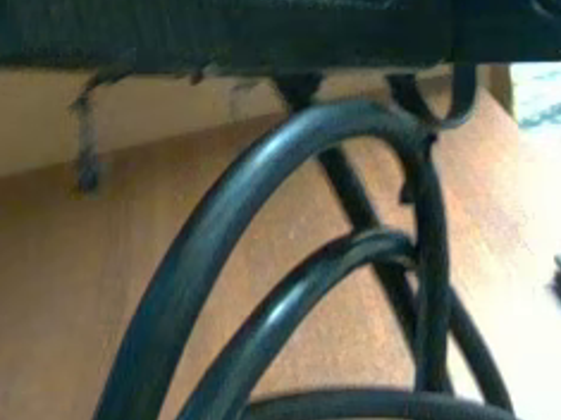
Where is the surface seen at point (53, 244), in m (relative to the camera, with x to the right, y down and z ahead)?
(-0.217, 0.032, 0.741)

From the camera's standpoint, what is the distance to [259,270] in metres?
0.652

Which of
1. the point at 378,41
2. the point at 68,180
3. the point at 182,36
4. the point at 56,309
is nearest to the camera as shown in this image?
the point at 182,36

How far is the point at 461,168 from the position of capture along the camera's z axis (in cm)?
71.9

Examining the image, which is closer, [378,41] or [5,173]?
[378,41]

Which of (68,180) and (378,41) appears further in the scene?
(68,180)

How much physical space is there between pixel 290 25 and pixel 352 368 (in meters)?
0.460

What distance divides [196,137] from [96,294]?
0.262 m

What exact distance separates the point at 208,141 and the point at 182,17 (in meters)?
0.762

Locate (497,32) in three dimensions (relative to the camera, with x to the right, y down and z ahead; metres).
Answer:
(0.035, -0.029, 0.125)

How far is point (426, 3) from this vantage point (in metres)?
0.120

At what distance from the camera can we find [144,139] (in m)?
0.882

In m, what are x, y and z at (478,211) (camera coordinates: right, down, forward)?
(0.166, 0.000, 0.661)

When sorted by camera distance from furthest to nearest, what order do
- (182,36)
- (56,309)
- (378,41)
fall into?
1. (56,309)
2. (378,41)
3. (182,36)

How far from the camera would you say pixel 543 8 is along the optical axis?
12.2cm

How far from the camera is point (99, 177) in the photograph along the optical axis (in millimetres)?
827

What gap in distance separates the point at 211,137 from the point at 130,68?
0.776m

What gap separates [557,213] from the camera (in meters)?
0.638

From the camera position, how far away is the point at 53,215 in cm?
78.3

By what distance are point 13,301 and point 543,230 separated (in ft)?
1.471

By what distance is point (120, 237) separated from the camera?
73.0 cm
